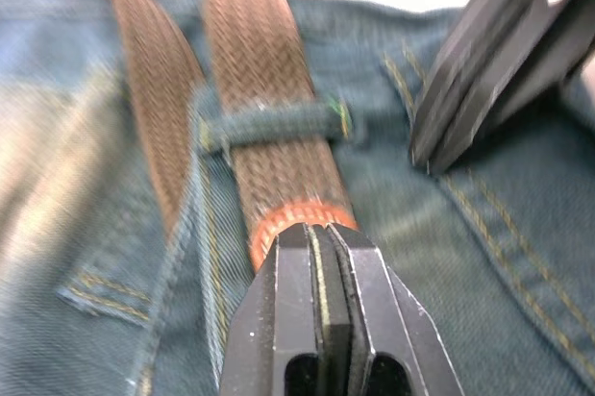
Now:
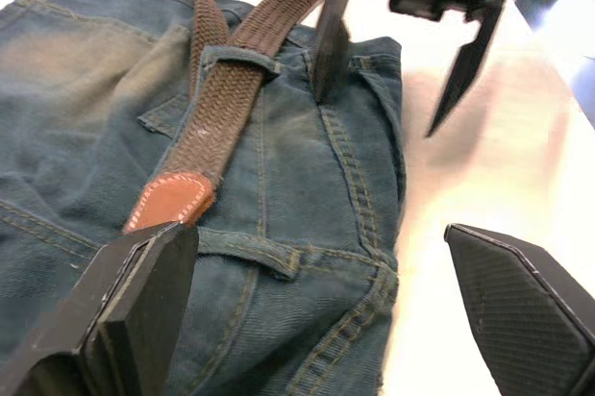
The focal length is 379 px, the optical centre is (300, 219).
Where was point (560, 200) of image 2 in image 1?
out of view
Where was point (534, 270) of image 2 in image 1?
on the gripper
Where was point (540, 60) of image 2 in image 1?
out of view
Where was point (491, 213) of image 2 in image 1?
out of view
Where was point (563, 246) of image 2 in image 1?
out of view
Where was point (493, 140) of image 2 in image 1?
out of view
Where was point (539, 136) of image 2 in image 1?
out of view
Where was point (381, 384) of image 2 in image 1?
out of view
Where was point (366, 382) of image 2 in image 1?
out of view
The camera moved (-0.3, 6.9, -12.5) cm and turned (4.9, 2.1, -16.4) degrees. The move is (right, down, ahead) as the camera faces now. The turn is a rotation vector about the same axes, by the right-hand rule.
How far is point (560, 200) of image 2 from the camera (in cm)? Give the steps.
In image 1: out of view, so can't triangulate
Estimated depth ≈ 23.0 cm
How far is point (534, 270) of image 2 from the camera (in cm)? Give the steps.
In image 1: it moves with the camera, so can't triangulate
Estimated depth ≈ 6.9 cm
